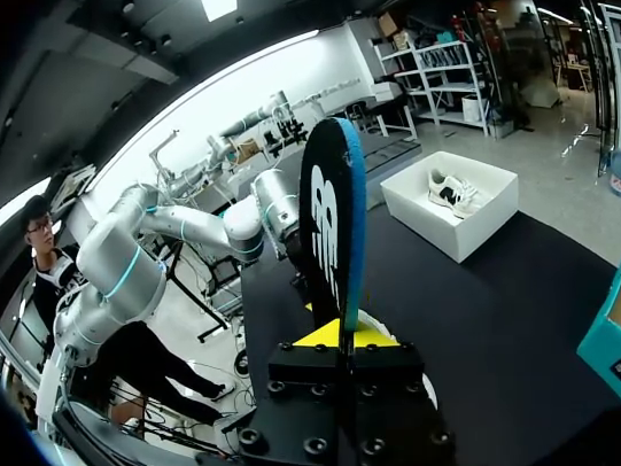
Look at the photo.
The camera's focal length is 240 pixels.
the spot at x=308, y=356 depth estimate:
0.3 ft
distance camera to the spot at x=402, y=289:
2.0 ft
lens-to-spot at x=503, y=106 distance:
7.1 ft
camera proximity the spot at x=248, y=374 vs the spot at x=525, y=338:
The spot at x=525, y=338
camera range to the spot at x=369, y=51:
12.5 ft
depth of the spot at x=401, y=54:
10.7 ft
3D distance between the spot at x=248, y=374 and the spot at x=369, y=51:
18.2 ft
